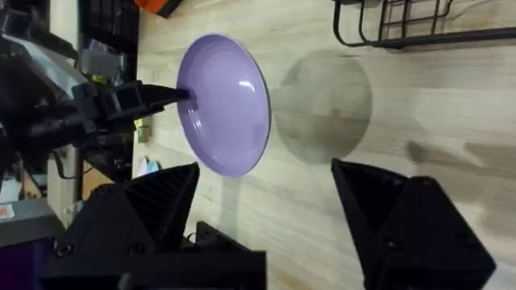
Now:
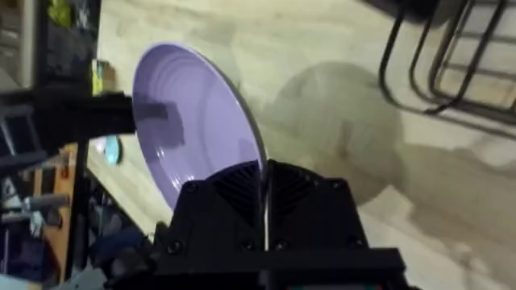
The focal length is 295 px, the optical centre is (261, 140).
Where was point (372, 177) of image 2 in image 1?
[358, 121]
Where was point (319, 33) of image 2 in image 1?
[302, 31]
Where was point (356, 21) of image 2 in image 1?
[325, 16]
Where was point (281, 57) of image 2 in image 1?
[279, 57]
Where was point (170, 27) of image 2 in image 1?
hidden
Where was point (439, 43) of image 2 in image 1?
[380, 15]
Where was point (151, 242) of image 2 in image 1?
[197, 241]
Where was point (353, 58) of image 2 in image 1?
[328, 41]
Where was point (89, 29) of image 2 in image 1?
hidden
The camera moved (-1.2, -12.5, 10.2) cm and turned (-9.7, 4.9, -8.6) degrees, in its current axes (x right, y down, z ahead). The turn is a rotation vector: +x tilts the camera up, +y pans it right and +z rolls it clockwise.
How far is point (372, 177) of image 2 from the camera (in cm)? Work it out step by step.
Same point in image 1: (358, 121)
Lens distortion: small
Corrected for the turn = (358, 121) rotated by (9.7, -4.9, 8.6) degrees = (338, 84)
Parallax in y = 84 − 177 = -93 px
Pixels from centre = 84 − 140 = -56 px
Depth = (focal length × move down − pixels from centre × move ahead) / parallax = (295 × (-12.5) − (-56) × 10.2) / (-93) = (-3687.5 − (-571.2)) / (-93) = -3116.3 / (-93) = 33.5 cm
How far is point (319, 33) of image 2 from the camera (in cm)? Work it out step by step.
Same point in image 1: (302, 31)
Lens distortion: small
Corrected for the turn = (302, 31) rotated by (9.7, -4.9, 8.6) degrees = (300, -22)
Parallax in y = -22 − 33 = -55 px
Pixels from centre = -22 − 140 = -162 px
Depth = (focal length × move down − pixels from centre × move ahead) / parallax = (295 × (-12.5) − (-162) × 10.2) / (-55) = (-3687.5 − (-1652.4)) / (-55) = -2035.1 / (-55) = 37.0 cm
